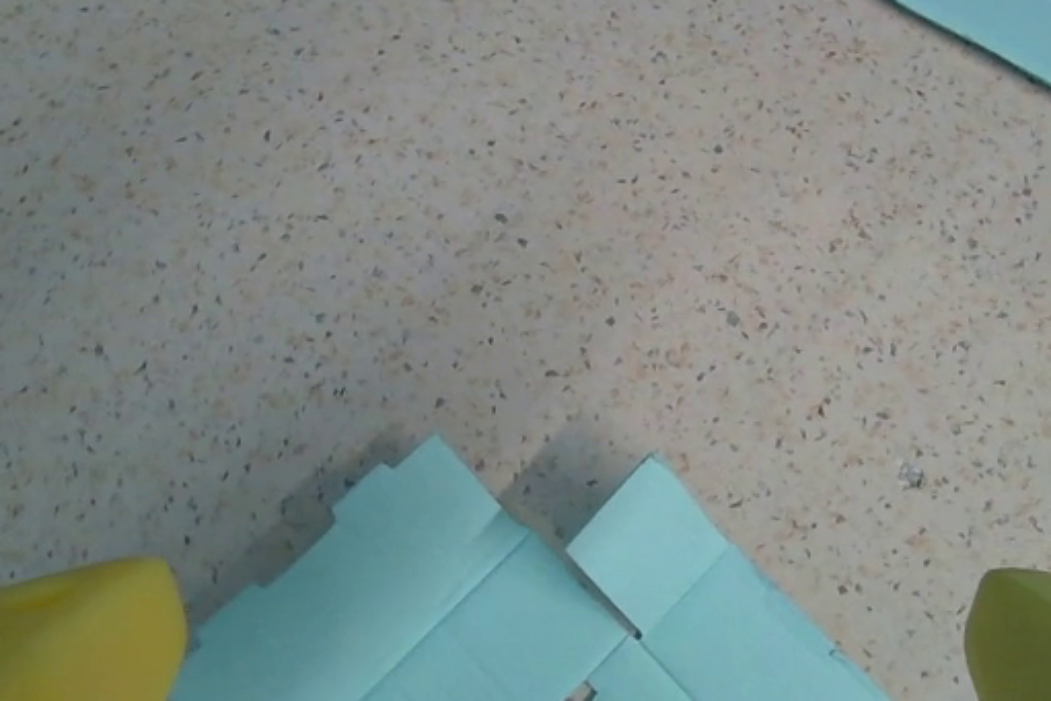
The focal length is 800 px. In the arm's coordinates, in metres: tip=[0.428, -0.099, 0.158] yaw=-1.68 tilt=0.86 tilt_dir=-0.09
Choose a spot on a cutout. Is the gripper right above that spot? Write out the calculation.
Cutout: pixel (583, 695)
Spot straight below the gripper: (585, 625)
Gap right in the picture: about -0.001 m
Gap up in the picture: about -0.018 m
Picture right, in the arm's axes = (cos(yaw), sin(yaw)) = (cos(-1.68), sin(-1.68)) = (-0.109, -0.994)
Picture up, in the arm's axes = (-sin(yaw), cos(yaw)) = (0.994, -0.109)
Move = gap right * picture right + gap up * picture up = -0.001 * (-0.109, -0.994) + (-0.018) * (0.994, -0.109) = (-0.018, 0.003) m
Goal = tip + move = (0.428, -0.099) + (-0.018, 0.003) = (0.410, -0.096) m
Length of the move = sqrt((-0.018)^2 + 0.003^2) = 0.018 m
Lined up (within 0.02 m)? 0.018 < 0.02, so yes
